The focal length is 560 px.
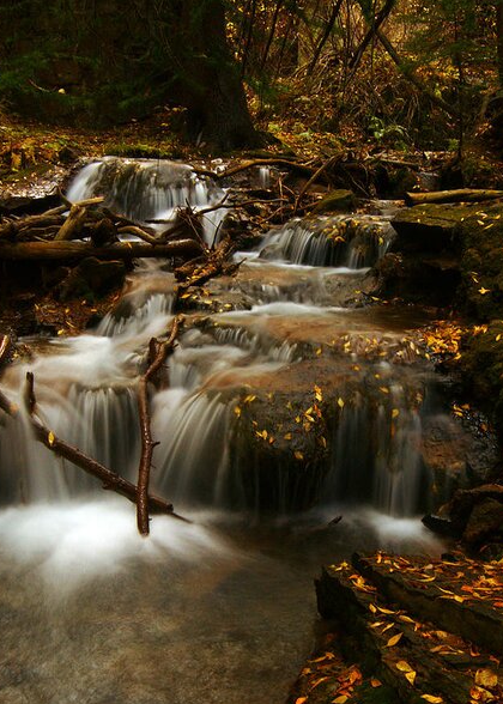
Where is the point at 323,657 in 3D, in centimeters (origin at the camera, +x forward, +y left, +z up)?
(334, -44, -184)

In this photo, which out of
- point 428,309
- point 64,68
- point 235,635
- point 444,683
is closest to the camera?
point 444,683

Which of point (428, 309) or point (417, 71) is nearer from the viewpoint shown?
point (428, 309)

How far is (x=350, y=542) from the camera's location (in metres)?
5.05

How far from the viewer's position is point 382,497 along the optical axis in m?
5.57

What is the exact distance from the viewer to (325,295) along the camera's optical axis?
29.3 ft

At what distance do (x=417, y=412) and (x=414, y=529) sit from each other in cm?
125

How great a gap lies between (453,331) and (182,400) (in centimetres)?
342

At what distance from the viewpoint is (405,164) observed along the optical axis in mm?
13597

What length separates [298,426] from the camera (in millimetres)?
5653

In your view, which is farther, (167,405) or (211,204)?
(211,204)

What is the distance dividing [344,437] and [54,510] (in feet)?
9.88

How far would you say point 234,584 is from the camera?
4416 mm

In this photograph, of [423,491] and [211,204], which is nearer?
[423,491]

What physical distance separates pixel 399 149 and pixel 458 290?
10015mm

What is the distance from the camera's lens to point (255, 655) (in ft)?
11.7

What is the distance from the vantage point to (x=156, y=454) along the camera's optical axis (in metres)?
6.07

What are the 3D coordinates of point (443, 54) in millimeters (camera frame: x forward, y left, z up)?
(11196, -3793, 5876)

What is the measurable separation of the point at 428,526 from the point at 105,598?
9.53 ft

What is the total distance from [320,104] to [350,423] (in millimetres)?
15256

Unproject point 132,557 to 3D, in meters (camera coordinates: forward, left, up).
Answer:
(4.71, 1.01, -1.75)

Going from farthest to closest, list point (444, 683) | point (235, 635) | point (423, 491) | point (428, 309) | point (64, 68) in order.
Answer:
point (64, 68) > point (428, 309) > point (423, 491) > point (235, 635) > point (444, 683)

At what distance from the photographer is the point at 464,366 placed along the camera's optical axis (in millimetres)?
6132
